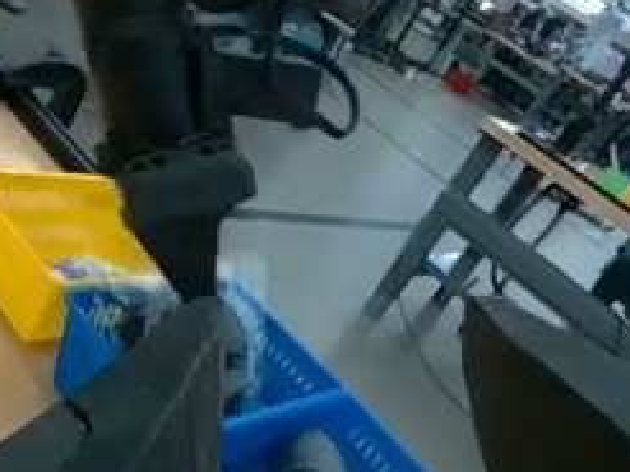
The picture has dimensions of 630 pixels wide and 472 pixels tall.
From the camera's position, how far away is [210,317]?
98 millimetres

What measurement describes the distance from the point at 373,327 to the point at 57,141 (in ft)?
7.76

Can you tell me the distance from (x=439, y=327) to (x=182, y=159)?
120.07 inches

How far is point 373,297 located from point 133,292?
270.6cm

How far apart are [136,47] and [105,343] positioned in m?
0.16

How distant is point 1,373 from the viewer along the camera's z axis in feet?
1.47

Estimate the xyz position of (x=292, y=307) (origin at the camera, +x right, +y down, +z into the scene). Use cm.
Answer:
(-8.2, 23.4, 276.6)

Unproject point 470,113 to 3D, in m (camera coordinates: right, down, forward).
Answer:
(0.956, -0.765, 5.174)

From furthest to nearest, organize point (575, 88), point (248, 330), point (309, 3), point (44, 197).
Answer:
point (575, 88) > point (44, 197) > point (248, 330) > point (309, 3)

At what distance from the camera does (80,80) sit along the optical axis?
0.79 m

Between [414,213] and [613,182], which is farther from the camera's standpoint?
[414,213]

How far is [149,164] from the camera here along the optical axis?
353mm

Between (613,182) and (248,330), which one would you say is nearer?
(248,330)

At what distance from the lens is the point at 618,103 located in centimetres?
314.0

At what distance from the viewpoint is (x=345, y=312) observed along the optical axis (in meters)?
2.96

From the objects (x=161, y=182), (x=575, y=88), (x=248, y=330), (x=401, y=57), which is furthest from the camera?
(x=401, y=57)

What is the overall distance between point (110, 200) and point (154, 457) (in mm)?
553

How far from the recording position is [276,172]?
386.4 cm

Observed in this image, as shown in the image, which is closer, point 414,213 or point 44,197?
point 44,197

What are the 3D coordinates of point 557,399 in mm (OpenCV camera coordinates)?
(23, 15, 81)

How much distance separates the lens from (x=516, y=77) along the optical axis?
200.51 inches

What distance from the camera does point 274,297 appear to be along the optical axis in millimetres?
2768
